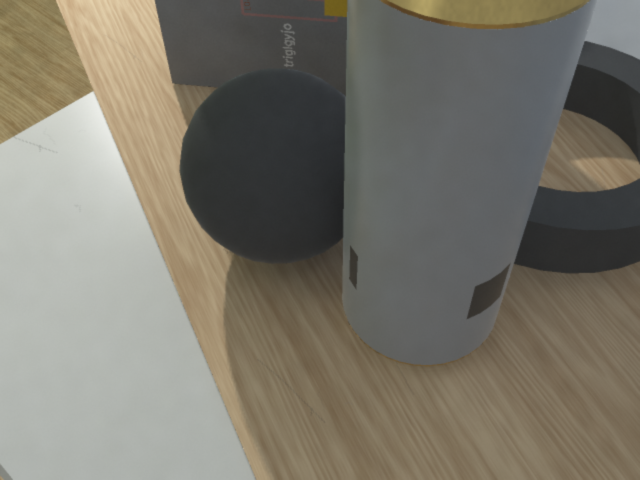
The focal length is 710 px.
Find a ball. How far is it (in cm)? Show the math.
Position in the image: (268, 165)
Endpoints: (260, 261), (263, 69)
Apparent size = sqrt((263 - 260)^2 + (261 - 69)^2) = 192 px
Physical size ≈ 6.2 cm
Depth = focal length * physical size / apparent size = 710 * 6.2 / 192 = 22.9 cm
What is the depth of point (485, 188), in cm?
16.7
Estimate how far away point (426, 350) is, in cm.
22.2
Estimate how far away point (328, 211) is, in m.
0.223
